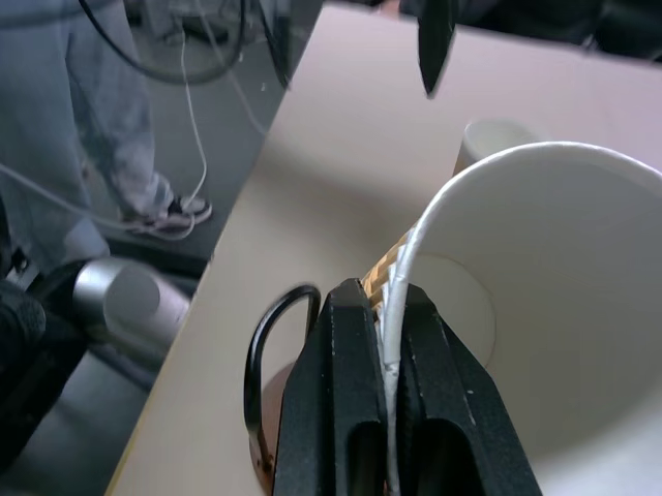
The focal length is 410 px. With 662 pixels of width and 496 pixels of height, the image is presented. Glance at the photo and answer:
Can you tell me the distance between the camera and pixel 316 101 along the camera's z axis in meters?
0.466

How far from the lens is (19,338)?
13.13 inches

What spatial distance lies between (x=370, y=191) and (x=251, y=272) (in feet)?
0.462

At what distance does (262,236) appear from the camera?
0.349 m

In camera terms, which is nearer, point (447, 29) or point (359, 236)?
point (447, 29)

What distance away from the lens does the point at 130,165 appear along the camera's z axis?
101.6 centimetres

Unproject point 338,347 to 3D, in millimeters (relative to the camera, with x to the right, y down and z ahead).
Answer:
(2, 15, 63)

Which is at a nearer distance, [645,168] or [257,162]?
[645,168]

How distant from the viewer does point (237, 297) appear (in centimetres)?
31.3

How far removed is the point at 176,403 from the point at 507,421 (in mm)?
251

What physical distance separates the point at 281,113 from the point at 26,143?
0.528 metres

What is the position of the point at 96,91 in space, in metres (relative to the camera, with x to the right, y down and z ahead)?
(-0.466, -0.318, 0.823)

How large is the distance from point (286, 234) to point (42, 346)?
23.1cm

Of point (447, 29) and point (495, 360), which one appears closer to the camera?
point (495, 360)

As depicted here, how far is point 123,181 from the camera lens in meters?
1.041

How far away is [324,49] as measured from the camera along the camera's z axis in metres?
0.535

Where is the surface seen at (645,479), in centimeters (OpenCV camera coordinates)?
(8.3, 6.0, 10.5)

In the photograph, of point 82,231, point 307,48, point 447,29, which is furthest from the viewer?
point 82,231

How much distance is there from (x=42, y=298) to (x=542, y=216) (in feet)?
1.422

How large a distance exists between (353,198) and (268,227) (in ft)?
0.281

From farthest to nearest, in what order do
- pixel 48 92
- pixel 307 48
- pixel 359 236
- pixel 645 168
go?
pixel 48 92
pixel 307 48
pixel 359 236
pixel 645 168

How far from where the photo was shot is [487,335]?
0.472 ft

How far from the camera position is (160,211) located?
1.180m
